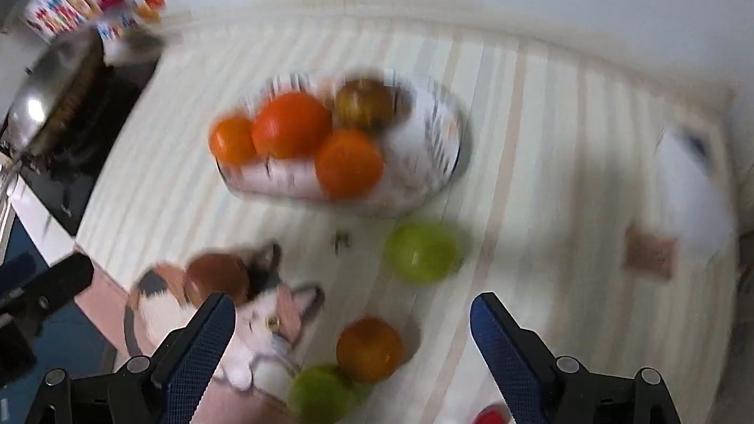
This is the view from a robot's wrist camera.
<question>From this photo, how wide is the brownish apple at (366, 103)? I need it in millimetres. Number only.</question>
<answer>62</answer>
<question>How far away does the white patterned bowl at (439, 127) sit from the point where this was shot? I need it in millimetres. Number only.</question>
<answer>320</answer>
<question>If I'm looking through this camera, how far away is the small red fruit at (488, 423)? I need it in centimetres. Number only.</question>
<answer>21</answer>
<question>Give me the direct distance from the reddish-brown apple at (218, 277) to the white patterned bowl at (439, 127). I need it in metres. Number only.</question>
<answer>0.26</answer>
